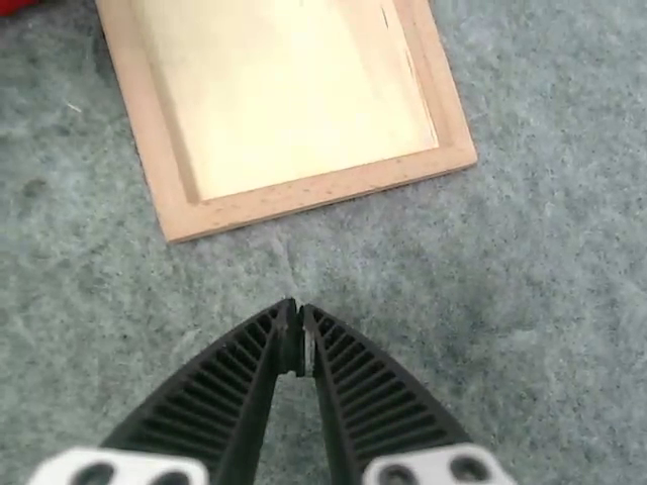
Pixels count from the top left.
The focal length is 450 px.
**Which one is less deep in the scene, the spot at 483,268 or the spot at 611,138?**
the spot at 483,268

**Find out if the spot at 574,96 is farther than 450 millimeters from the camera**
no

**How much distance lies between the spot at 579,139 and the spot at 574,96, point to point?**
approx. 22 millimeters

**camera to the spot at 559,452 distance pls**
approx. 170 millimeters

